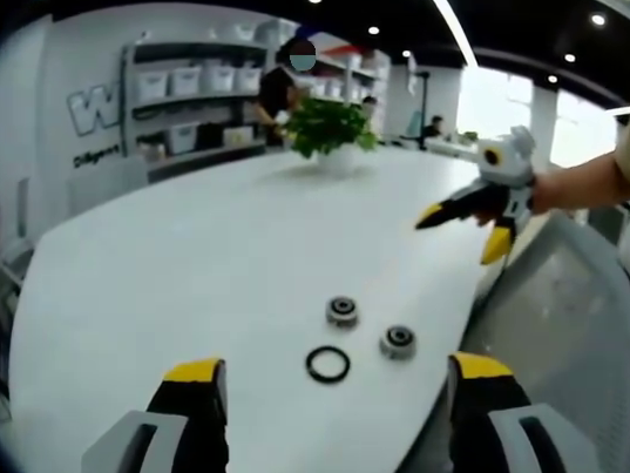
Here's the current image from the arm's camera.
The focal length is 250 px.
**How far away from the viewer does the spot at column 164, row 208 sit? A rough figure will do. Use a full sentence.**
The depth of the spot at column 164, row 208 is 0.7 meters.

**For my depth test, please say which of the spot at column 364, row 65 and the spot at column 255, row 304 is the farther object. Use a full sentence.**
Of the pair the spot at column 364, row 65 and the spot at column 255, row 304, the one farther out is the spot at column 364, row 65.

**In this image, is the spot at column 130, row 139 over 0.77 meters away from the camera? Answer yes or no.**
yes

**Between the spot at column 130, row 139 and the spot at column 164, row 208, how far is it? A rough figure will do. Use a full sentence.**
Going straight from the spot at column 164, row 208 to the spot at column 130, row 139 covers 1.7 meters.

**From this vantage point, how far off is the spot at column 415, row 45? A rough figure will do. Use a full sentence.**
The spot at column 415, row 45 sits 3.6 meters from the camera.

